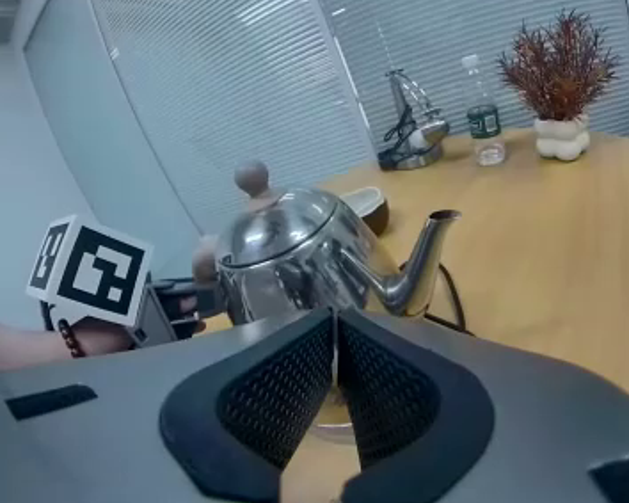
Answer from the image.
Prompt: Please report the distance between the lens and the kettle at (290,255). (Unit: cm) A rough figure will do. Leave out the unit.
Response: 16

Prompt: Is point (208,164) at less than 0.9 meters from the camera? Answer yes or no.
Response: No

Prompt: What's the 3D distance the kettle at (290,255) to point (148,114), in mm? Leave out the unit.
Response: 1412

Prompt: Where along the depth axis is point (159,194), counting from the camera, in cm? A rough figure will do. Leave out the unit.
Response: 141

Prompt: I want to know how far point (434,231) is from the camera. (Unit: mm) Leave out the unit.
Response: 142

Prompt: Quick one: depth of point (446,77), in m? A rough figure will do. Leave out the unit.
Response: 0.67

